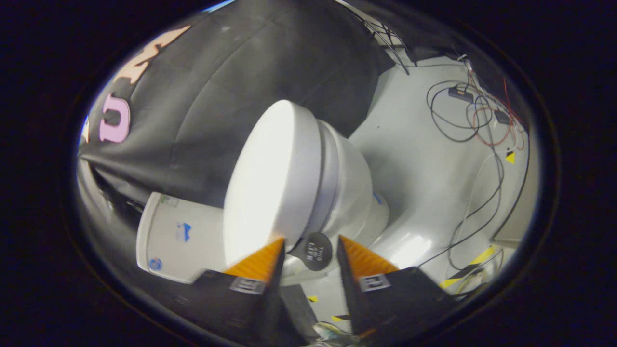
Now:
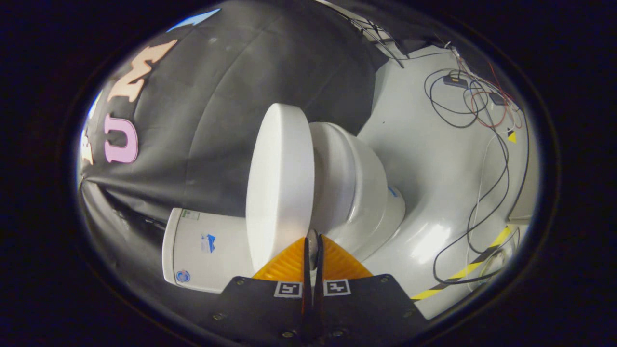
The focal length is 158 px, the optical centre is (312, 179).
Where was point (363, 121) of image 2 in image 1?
[357, 124]
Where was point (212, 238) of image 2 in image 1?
[188, 227]
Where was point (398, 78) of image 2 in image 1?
[401, 85]
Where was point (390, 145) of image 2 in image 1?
[381, 150]
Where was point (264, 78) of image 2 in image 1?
[264, 68]
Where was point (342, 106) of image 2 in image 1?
[338, 106]
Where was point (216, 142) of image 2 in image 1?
[205, 129]
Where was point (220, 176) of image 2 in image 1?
[204, 164]
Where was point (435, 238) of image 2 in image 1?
[415, 249]
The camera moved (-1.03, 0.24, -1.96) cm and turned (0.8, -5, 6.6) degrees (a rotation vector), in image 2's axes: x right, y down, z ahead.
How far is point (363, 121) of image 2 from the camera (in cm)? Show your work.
Same point in image 1: (357, 124)
Lens distortion: too large to triangulate
Depth ~ 74.8 cm
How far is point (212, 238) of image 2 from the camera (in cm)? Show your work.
Same point in image 1: (188, 227)
Lens distortion: too large to triangulate
Depth ~ 41.0 cm
